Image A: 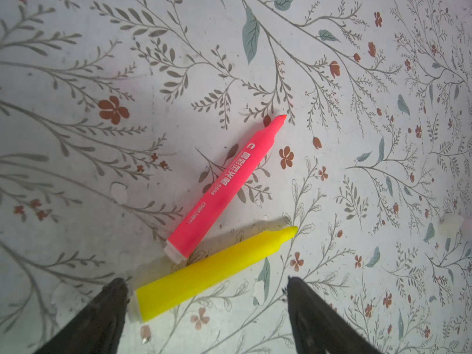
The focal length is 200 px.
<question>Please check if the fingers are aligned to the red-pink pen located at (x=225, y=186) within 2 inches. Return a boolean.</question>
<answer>True</answer>
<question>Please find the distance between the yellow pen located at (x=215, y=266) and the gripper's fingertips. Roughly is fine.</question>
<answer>1 inch.</answer>
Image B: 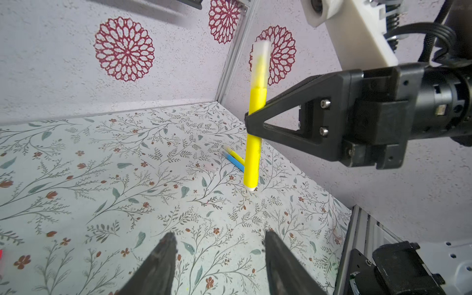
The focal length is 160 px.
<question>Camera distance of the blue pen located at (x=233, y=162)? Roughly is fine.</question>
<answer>21 inches.</answer>
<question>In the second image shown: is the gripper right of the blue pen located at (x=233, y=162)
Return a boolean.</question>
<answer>False</answer>
